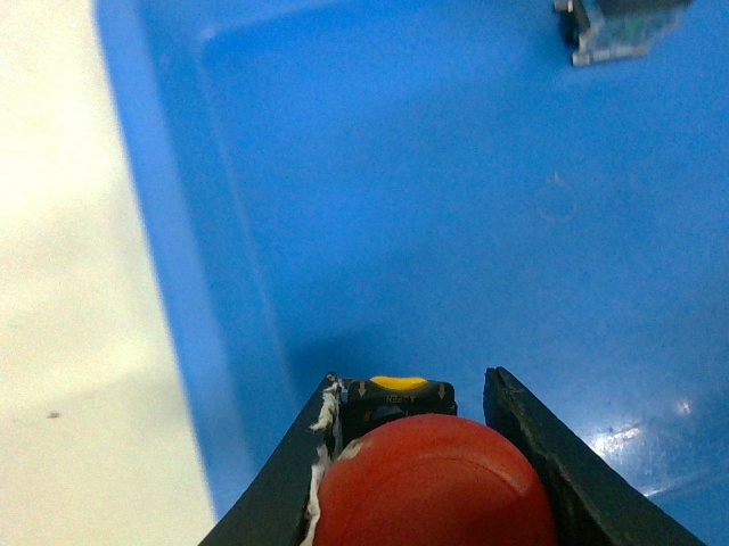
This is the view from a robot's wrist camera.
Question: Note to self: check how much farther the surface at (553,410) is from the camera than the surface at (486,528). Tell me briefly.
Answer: by 9.7 centimeters

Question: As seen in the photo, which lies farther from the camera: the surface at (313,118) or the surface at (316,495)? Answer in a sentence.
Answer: The surface at (313,118) sits farther back.

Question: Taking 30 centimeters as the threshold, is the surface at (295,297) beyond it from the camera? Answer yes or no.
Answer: no

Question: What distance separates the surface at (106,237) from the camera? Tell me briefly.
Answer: About 16.9 centimeters from the camera.

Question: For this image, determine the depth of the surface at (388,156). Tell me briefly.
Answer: Roughly 17.9 centimeters.

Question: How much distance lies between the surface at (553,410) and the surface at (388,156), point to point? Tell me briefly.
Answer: Roughly 11.1 centimeters.

